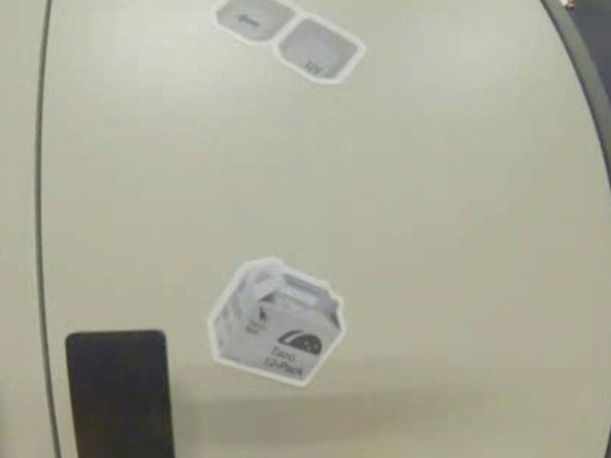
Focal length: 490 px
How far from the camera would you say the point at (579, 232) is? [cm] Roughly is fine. Roughly 20 cm from the viewpoint.
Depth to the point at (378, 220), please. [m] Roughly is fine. About 0.18 m.
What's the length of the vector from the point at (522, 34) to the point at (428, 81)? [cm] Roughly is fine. It comes to 8 cm.
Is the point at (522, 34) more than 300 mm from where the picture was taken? Nope.
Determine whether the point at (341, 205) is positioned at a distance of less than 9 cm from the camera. Nope.
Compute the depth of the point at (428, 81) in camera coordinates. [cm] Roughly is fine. About 20 cm from the camera.
